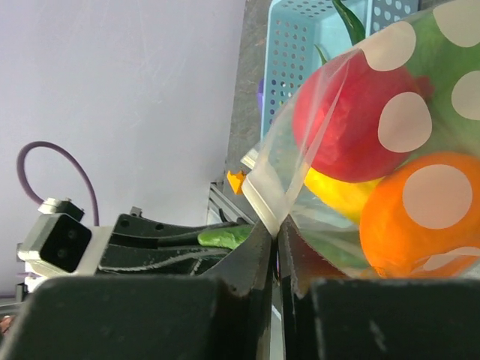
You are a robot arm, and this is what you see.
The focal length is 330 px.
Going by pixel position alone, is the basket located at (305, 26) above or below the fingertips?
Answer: above
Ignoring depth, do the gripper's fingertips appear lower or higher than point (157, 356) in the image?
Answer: higher
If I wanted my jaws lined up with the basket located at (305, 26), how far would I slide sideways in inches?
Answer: right by 1.7 inches
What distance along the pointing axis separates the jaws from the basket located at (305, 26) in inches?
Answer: 16.6 inches
